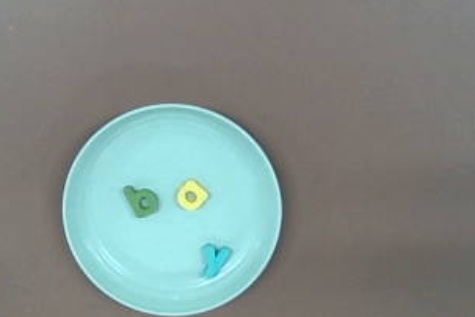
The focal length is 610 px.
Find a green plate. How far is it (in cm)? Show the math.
Position in the image: (171, 212)
Edges: (61, 210), (282, 210)
Span in the image = 282 − 61 = 221 px
Real span ≈ 20.0 cm
Depth = focal length × real span ÷ span in the image = 610 × 20.0 ÷ 221 = 55.2 cm
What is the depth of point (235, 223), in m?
0.569
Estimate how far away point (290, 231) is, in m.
0.575
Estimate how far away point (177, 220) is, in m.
0.571
